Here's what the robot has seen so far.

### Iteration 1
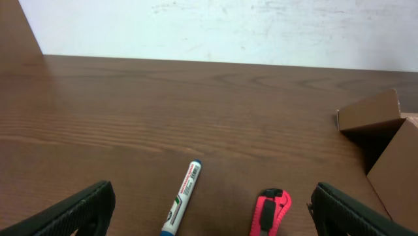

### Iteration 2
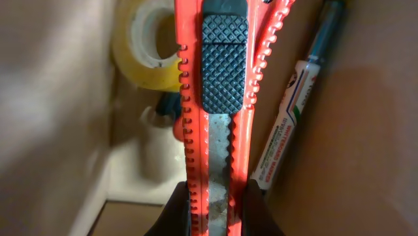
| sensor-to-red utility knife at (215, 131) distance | 7 centimetres. |
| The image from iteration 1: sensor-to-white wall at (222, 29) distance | 53 centimetres. |
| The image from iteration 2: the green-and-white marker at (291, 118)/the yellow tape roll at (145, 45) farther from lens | The green-and-white marker. |
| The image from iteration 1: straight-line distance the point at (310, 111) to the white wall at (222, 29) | 29 centimetres. |
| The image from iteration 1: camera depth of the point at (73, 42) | 60 centimetres. |
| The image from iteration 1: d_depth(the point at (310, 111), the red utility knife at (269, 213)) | 18 centimetres. |
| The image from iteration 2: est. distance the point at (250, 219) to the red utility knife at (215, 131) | 3 centimetres. |
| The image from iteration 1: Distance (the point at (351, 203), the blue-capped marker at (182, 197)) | 20 centimetres. |
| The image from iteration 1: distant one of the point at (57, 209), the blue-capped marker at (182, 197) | The blue-capped marker at (182, 197). |
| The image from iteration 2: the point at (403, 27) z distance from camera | 10 centimetres. |
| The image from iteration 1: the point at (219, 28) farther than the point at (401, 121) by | 29 centimetres. |
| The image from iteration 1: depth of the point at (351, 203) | 7 centimetres. |
